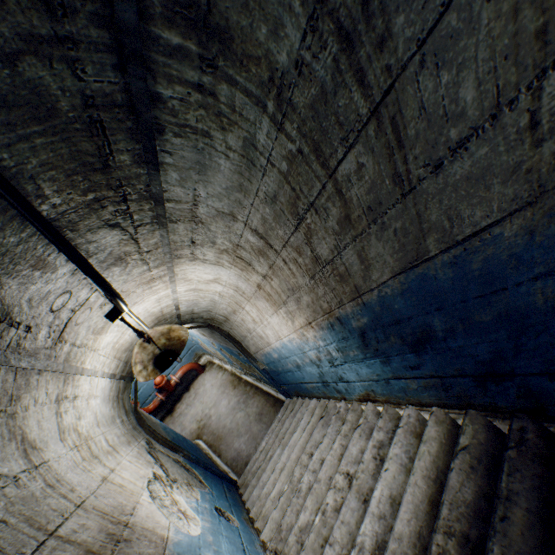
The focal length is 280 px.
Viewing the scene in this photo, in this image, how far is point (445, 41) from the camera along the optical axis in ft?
2.23

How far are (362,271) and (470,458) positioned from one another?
1.39 meters

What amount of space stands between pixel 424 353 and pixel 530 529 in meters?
0.87

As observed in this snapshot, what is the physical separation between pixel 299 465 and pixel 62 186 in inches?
147

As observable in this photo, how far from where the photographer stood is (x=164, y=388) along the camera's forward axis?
22.5 ft

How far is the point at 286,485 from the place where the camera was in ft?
10.9

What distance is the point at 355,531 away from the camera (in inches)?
84.7

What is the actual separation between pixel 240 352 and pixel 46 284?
415cm

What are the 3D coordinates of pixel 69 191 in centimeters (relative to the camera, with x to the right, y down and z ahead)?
(-70, -29, 93)

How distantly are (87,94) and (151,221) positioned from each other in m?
0.69

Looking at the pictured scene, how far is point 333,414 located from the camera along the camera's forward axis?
3650 millimetres

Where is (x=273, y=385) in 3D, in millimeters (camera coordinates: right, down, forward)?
(-74, 2044, 5254)

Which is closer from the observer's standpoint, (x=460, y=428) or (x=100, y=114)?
(x=100, y=114)

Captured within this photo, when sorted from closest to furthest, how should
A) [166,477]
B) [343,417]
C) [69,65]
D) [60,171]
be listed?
[69,65] < [60,171] < [166,477] < [343,417]

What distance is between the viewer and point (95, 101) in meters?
0.76

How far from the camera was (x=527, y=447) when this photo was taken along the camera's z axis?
1.50m

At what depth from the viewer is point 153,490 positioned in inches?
88.1

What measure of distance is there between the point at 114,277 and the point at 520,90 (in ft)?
5.98

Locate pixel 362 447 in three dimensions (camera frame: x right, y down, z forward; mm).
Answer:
(834, 1656, 2711)

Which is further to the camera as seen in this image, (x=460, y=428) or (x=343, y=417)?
(x=343, y=417)

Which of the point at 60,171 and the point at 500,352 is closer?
the point at 60,171

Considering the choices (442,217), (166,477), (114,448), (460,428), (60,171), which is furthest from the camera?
(166,477)

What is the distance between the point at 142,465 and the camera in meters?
2.56
